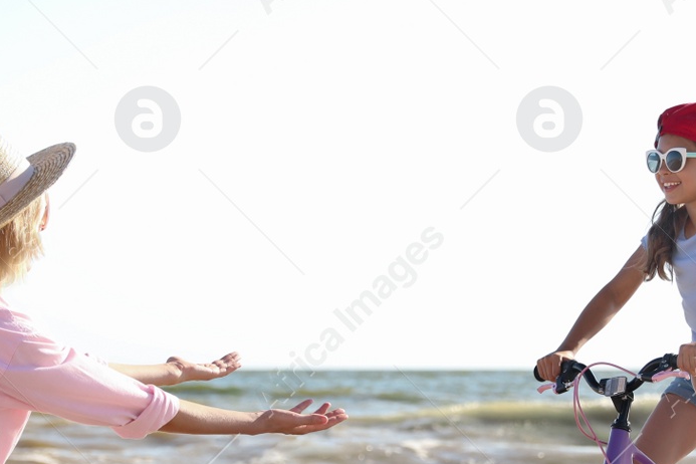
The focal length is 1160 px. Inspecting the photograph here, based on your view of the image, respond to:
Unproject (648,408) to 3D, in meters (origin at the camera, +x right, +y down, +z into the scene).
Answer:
(4.68, 2.75, 17.94)

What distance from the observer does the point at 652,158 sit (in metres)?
3.93

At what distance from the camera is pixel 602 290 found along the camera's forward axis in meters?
4.17

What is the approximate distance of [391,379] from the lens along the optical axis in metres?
28.4

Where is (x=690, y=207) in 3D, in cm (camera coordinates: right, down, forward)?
(117, -8, 400)

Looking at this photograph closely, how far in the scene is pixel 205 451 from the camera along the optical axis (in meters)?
12.0

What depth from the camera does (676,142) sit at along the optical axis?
3916 millimetres

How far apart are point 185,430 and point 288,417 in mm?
255

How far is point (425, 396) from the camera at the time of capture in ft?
73.5

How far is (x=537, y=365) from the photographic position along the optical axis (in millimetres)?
3710

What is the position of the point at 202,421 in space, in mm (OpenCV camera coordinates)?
(-342, 446, 2707)

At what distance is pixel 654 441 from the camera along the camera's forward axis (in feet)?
12.7

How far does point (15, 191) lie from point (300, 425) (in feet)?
2.89

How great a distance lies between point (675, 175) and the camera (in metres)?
3.91
